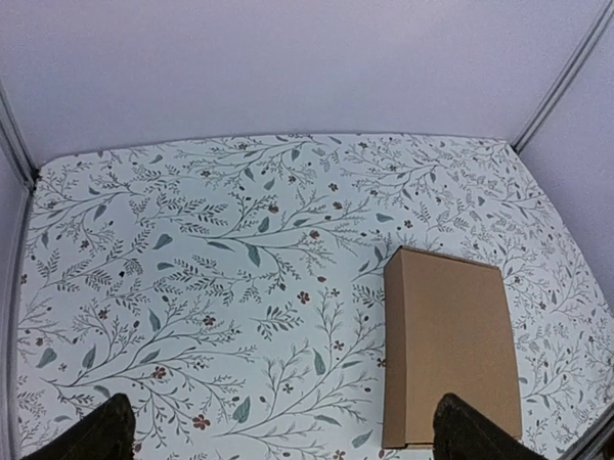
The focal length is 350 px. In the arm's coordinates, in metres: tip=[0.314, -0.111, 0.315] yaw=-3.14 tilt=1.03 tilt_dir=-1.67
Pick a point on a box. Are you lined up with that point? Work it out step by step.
Box: at (448, 326)
Where the gripper would land if it went straight down: (236, 439)
Gap right in the picture ≈ 0.254 m
Gap up in the picture ≈ 0.126 m
Picture right, in the arm's axes = (cos(yaw), sin(yaw)) = (cos(-3.14), sin(-3.14)) = (-1.000, -0.002)
Picture up, in the arm's axes = (-sin(yaw), cos(yaw)) = (0.002, -1.000)
Move = gap right × picture right + gap up × picture up = 0.254 × (-1.000, -0.002) + 0.126 × (0.002, -1.000) = (-0.254, -0.127) m
Target = tip + move = (0.314, -0.111) + (-0.254, -0.127) = (0.060, -0.238) m
Length of the move = √((-0.254)² + (-0.127)²) = 0.284 m
Lined up (within 0.02 m)? 0.284 ≥ 0.02, so no
